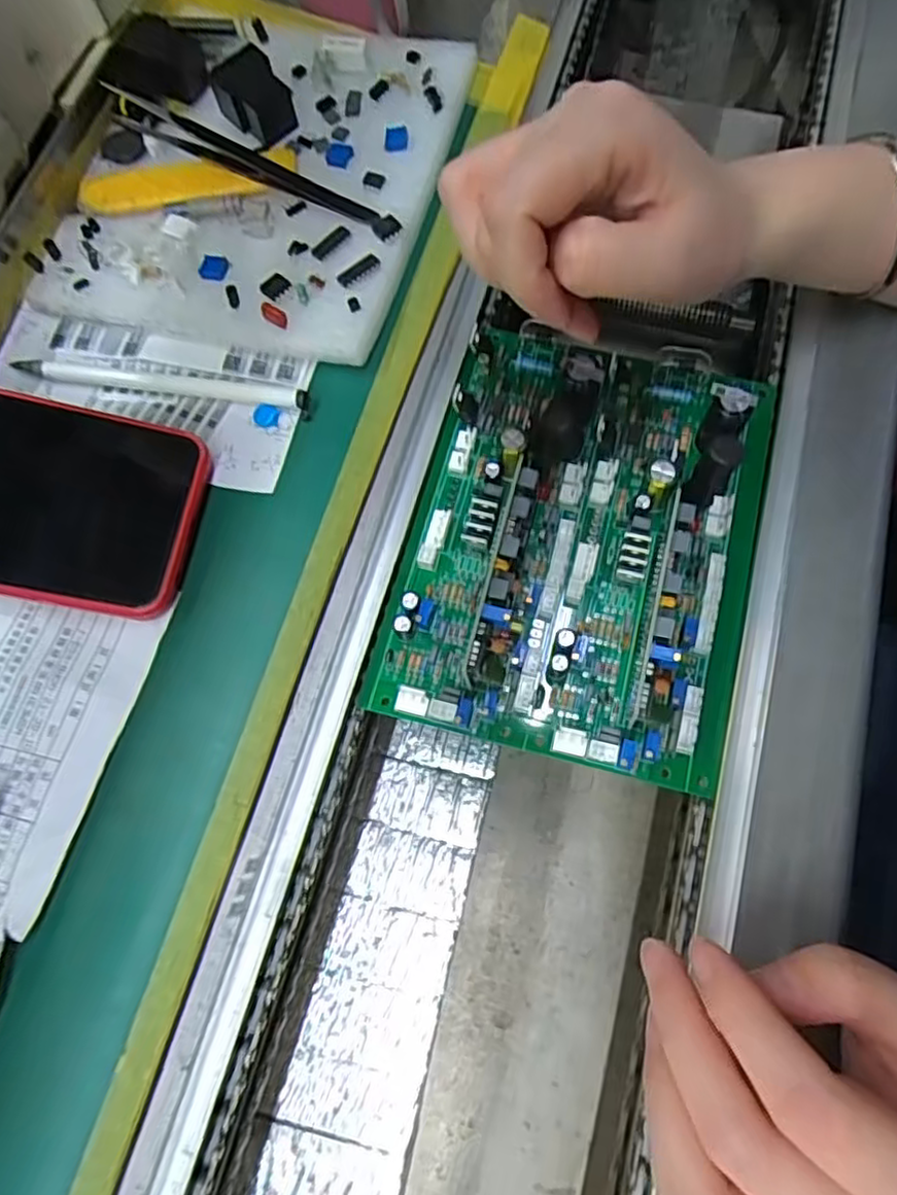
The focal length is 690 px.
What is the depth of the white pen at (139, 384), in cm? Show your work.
Edge pixels: (11, 365), (307, 399)
Real span across the line of sight: about 12.6 cm
Span in pixels = sqrt((307 - 11)^2 + (399 - 365)^2) = 298 px
Distance = focal length * real span / span in pixels = 690 * 12.6 / 298 = 29.2 cm
